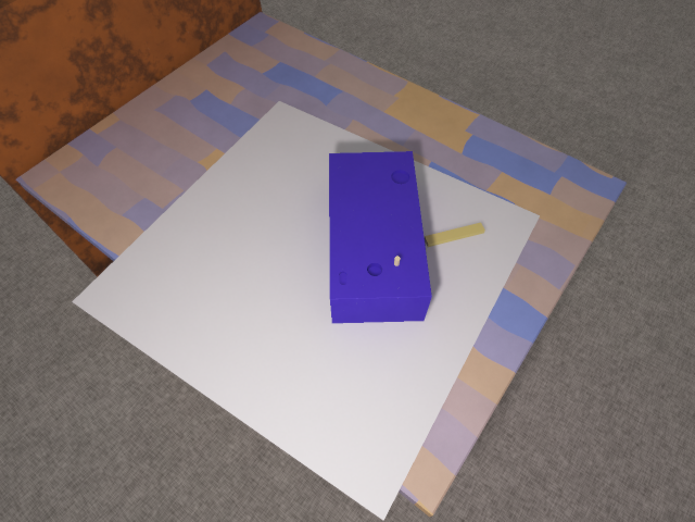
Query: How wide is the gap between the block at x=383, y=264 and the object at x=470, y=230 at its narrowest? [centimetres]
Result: 1.3
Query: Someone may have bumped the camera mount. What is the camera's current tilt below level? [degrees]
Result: 59
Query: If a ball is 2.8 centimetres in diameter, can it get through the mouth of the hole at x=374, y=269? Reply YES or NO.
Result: NO
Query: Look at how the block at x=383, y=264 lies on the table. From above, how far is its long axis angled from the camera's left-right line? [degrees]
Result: 89
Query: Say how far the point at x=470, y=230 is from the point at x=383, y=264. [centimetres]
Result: 16.5
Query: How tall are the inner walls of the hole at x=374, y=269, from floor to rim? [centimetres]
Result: 0.9
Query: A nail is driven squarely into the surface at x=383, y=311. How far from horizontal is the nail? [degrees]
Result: 0
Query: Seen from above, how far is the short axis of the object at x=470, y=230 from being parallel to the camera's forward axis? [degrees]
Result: 16
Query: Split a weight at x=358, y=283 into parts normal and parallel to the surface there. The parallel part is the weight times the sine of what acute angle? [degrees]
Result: 0
